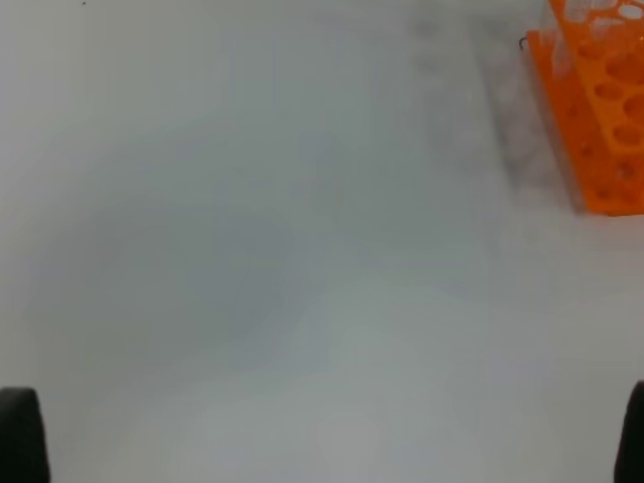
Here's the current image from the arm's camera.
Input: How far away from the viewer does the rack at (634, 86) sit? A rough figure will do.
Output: 36 centimeters.
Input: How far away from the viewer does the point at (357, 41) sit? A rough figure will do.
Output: 46 centimeters.
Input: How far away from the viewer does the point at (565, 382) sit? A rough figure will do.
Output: 32 centimeters.
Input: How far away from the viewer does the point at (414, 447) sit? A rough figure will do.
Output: 30 centimeters.
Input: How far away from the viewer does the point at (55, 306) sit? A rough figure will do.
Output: 34 centimeters.
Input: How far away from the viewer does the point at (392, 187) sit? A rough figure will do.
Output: 39 centimeters.
